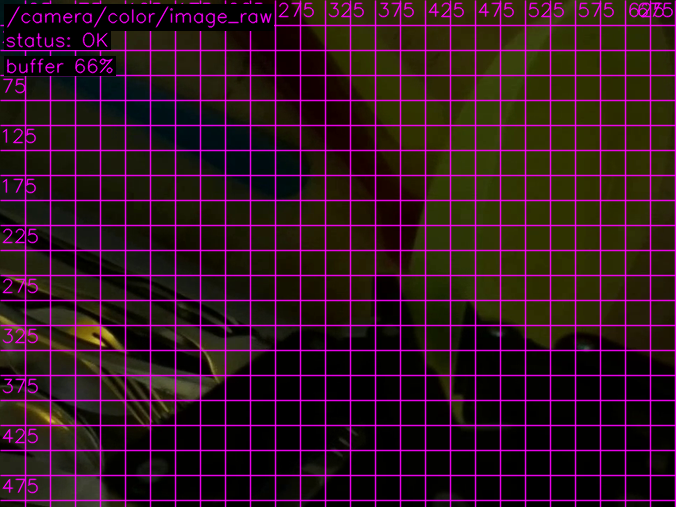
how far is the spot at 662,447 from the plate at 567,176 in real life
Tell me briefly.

Looks like 0.156 meters.

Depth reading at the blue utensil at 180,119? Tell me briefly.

Maybe 0.185 meters.

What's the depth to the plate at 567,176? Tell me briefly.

0.239 meters, roughly.

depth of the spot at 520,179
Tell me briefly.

Its depth is about 0.232 meters.

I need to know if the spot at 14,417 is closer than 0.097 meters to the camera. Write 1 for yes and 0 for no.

0

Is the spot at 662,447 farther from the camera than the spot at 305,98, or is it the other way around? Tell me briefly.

Probably the spot at 305,98.

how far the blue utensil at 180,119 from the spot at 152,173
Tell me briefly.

It comes to 0.024 meters.

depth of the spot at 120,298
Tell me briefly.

It's roughly 0.185 meters from the lens.

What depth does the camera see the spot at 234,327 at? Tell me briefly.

Somewhere near 0.195 meters.

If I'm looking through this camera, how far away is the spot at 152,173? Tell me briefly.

0.194 meters.

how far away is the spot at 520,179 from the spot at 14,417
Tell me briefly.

I get 0.244 meters.

